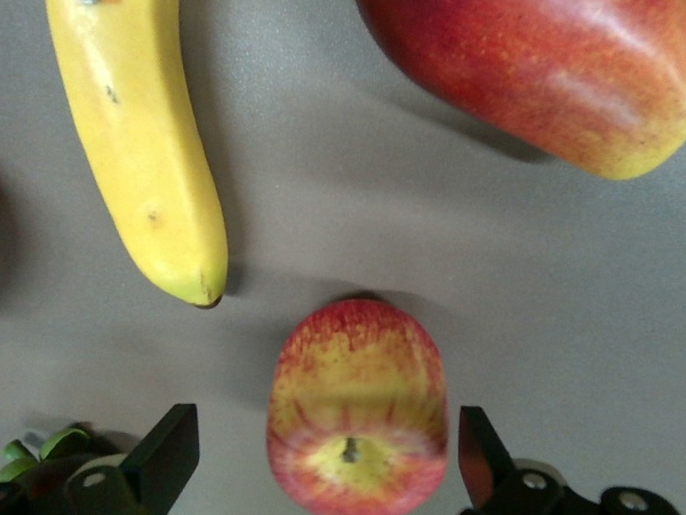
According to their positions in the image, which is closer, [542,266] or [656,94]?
[656,94]

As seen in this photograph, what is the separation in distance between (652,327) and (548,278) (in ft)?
0.178

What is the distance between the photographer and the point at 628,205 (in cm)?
17.2

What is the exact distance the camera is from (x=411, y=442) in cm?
13.7

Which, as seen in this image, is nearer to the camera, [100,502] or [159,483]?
[100,502]

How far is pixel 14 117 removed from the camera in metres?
0.175

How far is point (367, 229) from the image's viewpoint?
0.598ft

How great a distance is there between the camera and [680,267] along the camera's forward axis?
0.180m

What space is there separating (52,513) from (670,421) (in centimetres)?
24.7

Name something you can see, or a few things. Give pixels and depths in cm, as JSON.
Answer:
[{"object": "banana", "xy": [141, 143], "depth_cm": 14.1}, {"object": "apple", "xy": [358, 425], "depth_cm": 13.6}]

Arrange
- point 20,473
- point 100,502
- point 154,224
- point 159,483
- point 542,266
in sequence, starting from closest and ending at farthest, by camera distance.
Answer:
point 100,502
point 159,483
point 154,224
point 542,266
point 20,473

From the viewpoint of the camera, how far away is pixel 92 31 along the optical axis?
0.129m

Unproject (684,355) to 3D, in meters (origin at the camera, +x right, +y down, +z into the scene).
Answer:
(0.154, 0.044, 0.193)

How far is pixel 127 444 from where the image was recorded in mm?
227

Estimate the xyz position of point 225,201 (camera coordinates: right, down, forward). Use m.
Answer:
(-0.048, -0.023, 0.182)

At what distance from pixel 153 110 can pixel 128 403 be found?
0.487 feet

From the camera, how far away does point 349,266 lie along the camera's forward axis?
188 millimetres

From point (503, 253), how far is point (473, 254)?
0.040 ft
